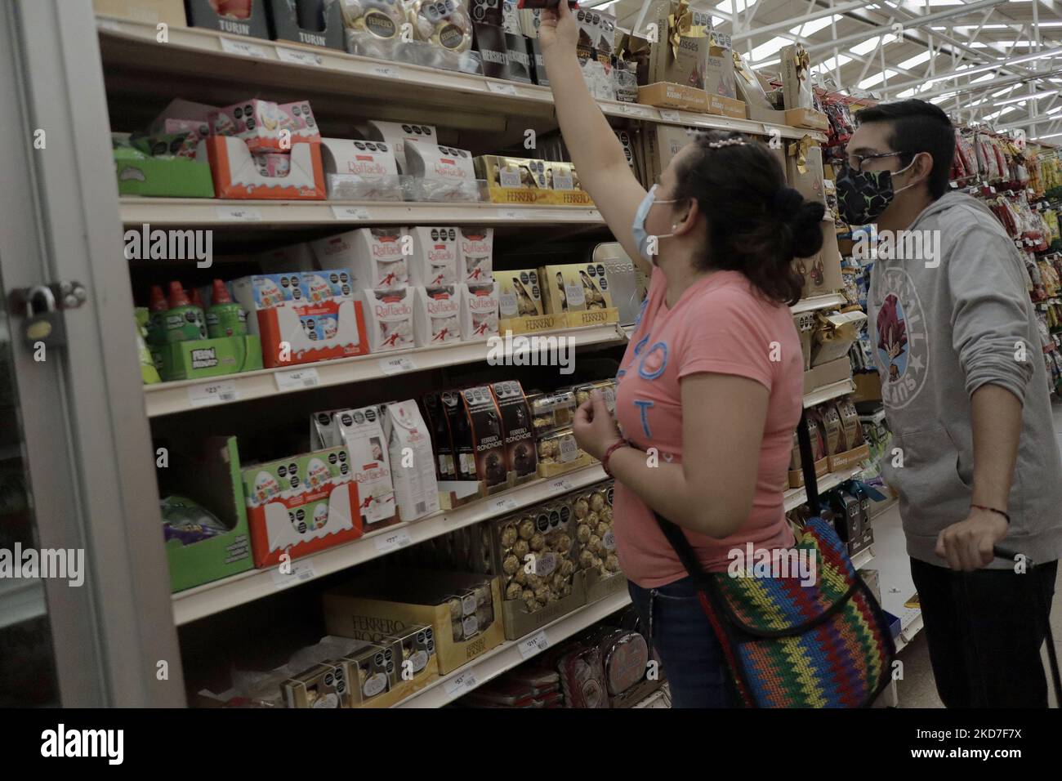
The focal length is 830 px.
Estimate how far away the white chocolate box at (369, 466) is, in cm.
194.8
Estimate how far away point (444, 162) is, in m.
2.170
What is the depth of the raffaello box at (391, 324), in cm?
199.5
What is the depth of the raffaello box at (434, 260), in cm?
212.3
